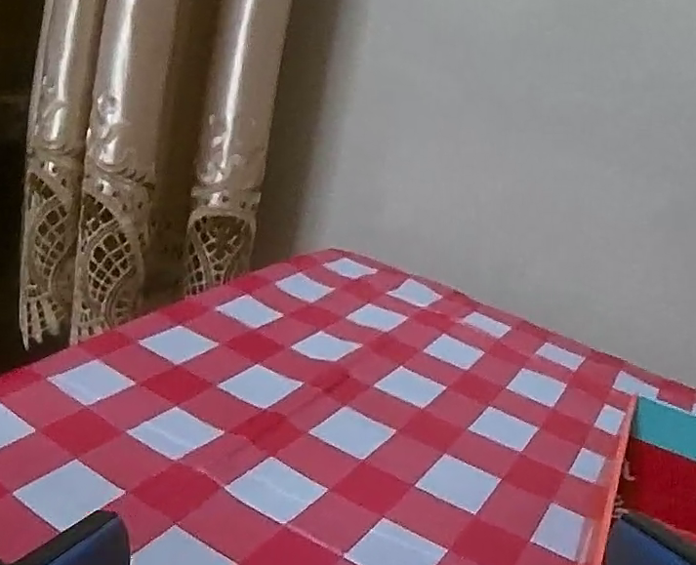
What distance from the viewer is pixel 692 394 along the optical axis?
0.449 m

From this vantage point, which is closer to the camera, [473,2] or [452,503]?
[452,503]

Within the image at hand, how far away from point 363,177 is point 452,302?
14.8 centimetres

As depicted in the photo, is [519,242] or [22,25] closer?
[519,242]

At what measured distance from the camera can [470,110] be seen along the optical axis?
0.541 m

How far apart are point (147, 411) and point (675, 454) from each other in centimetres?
23.3

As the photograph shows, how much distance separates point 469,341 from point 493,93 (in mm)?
199

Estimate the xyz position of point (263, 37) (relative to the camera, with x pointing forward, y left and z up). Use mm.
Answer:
(539, 65, 189)

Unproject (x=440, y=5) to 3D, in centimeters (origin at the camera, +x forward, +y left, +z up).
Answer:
(53.5, -7.0, 21.5)

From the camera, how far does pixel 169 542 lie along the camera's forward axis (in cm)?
23.7

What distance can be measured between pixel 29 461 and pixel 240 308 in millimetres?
187

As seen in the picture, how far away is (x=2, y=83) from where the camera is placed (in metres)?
0.603

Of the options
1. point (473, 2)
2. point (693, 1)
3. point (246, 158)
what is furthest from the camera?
point (246, 158)

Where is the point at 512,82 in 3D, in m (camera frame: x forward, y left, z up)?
(0.520, -0.121, 0.150)

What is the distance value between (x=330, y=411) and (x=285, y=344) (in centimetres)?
6.6

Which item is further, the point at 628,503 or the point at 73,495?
the point at 628,503

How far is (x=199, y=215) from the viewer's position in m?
0.581

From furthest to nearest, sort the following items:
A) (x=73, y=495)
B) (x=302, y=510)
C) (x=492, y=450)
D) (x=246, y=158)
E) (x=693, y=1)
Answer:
1. (x=246, y=158)
2. (x=693, y=1)
3. (x=492, y=450)
4. (x=302, y=510)
5. (x=73, y=495)

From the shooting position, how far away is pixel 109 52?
501 millimetres

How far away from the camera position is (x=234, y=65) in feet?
1.776

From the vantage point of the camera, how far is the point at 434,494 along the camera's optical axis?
29.5 centimetres

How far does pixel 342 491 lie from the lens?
28.5cm

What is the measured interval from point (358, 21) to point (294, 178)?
14.6cm
